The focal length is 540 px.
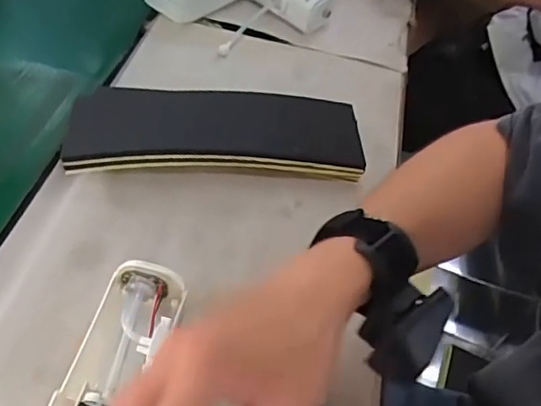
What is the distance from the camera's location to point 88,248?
0.48 m

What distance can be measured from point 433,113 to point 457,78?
0.08 metres

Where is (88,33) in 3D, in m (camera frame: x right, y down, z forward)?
(-0.563, -0.525, 1.623)

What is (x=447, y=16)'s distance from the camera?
110.0 centimetres

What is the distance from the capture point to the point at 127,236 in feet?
1.62

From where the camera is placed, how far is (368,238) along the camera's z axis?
1.055 feet

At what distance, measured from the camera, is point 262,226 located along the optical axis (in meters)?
0.53

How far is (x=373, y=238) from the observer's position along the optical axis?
1.055 feet

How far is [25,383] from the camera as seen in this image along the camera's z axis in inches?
15.65

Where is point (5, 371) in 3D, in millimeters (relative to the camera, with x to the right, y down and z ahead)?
(-197, 125, 397)

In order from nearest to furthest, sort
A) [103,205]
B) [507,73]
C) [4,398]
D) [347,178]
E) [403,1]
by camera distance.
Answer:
[4,398] → [103,205] → [347,178] → [403,1] → [507,73]

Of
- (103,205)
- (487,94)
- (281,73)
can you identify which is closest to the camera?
(103,205)

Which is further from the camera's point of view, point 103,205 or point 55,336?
point 103,205

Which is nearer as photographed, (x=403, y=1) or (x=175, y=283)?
(x=175, y=283)

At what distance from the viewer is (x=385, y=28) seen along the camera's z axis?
82.3cm

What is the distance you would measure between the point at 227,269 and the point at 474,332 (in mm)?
978

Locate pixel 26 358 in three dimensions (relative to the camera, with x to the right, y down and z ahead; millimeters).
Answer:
(-185, 118, 406)

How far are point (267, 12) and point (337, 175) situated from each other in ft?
1.00

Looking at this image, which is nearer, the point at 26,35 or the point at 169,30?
the point at 169,30

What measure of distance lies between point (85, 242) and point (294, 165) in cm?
21.3

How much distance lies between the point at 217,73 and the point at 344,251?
0.41m

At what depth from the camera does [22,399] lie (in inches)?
15.44

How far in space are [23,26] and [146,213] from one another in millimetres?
1238
